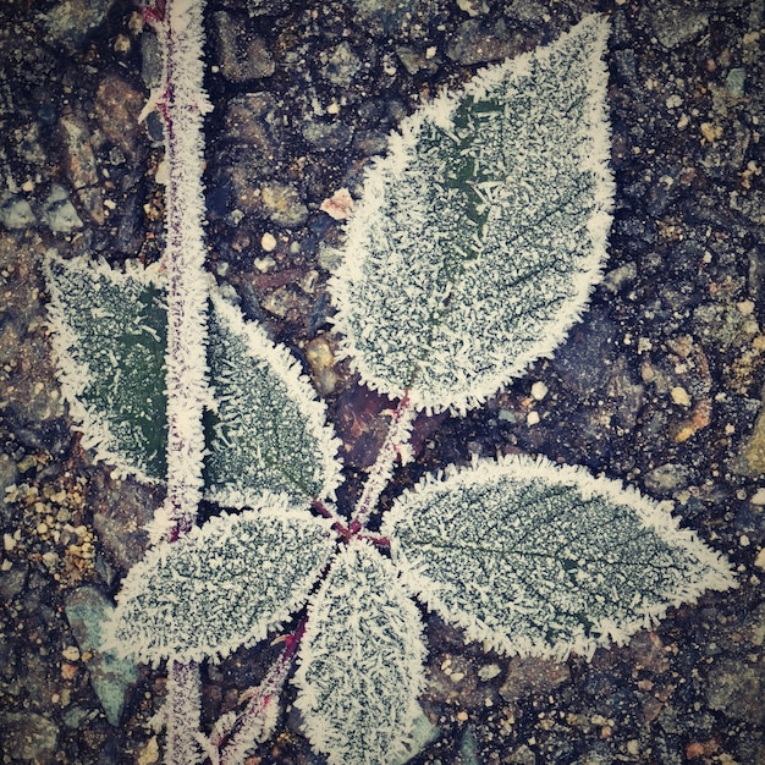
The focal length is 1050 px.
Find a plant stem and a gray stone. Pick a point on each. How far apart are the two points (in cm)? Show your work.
Plant stem: at (385, 462), depth ≈ 14.6 cm
Gray stone: at (100, 662), depth ≈ 15.3 cm
Difference in the image plane ≈ 5.1 cm
Depth difference = 15.3 − 14.6 = 0.7 cm
Distance = √(difference in the image plane² + depth difference²) = √(5.1² + 0.7²) = 5.1 cm
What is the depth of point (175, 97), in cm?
14.2
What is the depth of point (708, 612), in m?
0.152
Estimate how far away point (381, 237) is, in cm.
13.6
